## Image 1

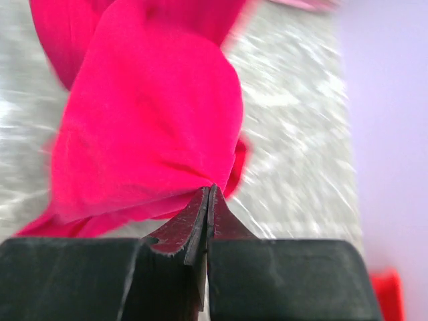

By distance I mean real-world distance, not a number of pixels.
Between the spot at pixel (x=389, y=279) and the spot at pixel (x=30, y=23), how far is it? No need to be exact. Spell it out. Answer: thirty inches
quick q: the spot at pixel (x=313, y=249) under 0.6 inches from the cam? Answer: no
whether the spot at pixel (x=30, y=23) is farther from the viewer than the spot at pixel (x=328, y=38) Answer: no
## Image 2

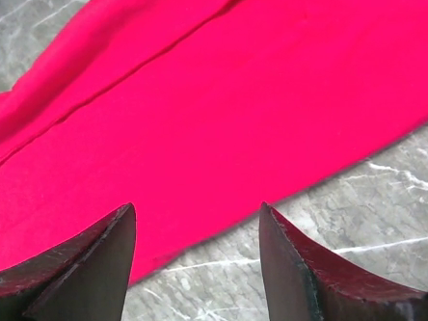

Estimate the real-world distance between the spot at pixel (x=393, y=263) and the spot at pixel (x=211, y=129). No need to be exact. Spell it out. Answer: six inches
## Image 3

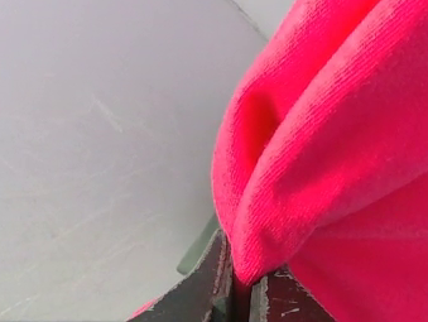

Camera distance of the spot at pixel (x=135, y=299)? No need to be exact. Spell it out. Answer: twenty inches
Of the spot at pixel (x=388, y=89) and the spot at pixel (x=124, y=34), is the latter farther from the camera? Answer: yes
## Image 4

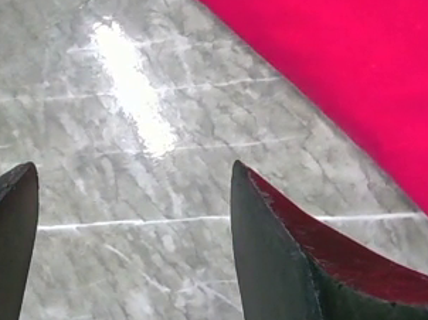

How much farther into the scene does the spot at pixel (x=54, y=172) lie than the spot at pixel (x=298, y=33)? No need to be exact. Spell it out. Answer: two inches
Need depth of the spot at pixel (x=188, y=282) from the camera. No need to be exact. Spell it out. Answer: twelve inches
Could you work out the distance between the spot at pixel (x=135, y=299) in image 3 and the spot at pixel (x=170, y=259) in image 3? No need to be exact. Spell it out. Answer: two inches
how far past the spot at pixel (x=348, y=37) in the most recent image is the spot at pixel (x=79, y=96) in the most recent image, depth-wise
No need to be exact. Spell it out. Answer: two inches
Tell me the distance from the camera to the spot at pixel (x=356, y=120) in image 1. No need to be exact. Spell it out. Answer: twenty-four inches
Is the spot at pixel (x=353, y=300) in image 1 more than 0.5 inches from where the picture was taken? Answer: yes
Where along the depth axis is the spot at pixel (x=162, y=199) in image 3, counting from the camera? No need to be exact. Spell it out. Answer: twenty inches
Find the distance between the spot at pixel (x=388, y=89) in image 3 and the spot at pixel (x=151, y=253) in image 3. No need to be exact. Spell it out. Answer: seventeen inches
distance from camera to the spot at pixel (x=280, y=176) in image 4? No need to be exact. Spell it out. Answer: twelve inches
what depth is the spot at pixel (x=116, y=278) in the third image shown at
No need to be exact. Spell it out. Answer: nineteen inches
